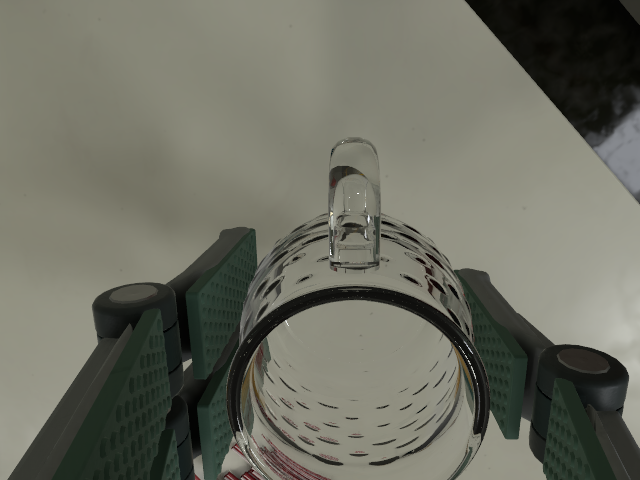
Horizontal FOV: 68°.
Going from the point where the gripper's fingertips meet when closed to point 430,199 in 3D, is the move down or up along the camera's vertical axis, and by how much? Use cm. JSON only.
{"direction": "up", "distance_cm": 5.1}

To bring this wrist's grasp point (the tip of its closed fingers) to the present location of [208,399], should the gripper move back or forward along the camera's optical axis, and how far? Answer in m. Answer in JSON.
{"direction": "back", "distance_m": 0.037}

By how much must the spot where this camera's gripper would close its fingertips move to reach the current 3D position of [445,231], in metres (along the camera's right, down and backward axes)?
(0.054, -0.035, -0.076)

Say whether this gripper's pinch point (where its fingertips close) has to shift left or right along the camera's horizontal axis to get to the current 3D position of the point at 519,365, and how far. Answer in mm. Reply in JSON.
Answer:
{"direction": "right", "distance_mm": 40}

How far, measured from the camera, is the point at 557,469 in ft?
0.34

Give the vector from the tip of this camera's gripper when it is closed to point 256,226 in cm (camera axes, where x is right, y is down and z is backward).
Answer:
(-4.7, -3.7, -8.2)

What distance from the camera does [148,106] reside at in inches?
9.46

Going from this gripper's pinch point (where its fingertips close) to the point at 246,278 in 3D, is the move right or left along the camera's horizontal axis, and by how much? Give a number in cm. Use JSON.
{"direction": "left", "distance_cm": 3.9}

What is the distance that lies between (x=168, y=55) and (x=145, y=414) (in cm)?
19.1

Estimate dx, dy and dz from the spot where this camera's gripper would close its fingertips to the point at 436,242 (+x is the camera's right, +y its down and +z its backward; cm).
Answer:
(4.9, -2.9, -7.8)

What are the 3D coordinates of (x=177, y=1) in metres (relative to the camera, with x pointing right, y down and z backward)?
(-0.068, -0.114, -0.226)

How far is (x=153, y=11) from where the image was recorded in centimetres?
22.8

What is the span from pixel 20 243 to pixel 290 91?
17.4 cm

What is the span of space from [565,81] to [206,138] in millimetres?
972

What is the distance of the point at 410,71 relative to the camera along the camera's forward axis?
22.8 cm

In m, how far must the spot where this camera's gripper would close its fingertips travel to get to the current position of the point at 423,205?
0.10

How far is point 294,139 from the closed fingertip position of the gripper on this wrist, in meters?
0.11

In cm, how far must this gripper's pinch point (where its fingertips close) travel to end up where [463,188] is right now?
10.8

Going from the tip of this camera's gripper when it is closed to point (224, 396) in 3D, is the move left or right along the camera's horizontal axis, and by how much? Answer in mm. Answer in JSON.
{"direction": "left", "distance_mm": 42}

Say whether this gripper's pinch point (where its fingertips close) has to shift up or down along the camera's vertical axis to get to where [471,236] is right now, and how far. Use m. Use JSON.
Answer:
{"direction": "up", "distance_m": 0.032}
